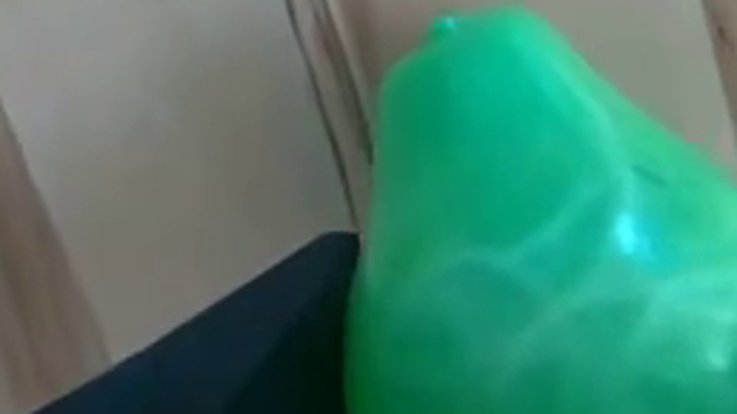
depth from camera for pixel (629,138)
(in cm) Digits only.
Answer:
8.7
From where this photo was taken, how far away is pixel (89,386) in cm? Digits only.
Answer:
7.2
Checking: how far is pixel (707,147) from my camera right now in cm? Digits only.
Answer:
11.9
